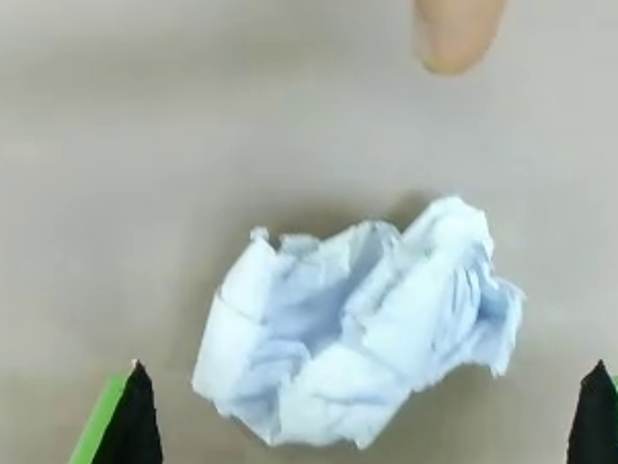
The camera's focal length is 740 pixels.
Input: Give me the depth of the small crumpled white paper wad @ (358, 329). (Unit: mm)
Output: About 154 mm
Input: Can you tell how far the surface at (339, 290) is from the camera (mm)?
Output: About 159 mm
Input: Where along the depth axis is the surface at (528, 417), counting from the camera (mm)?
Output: About 198 mm
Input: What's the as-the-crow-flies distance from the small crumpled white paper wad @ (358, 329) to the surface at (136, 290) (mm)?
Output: About 54 mm
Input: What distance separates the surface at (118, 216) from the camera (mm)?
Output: About 170 mm
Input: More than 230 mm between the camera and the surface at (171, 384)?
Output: No
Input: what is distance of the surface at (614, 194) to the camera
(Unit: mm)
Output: About 204 mm
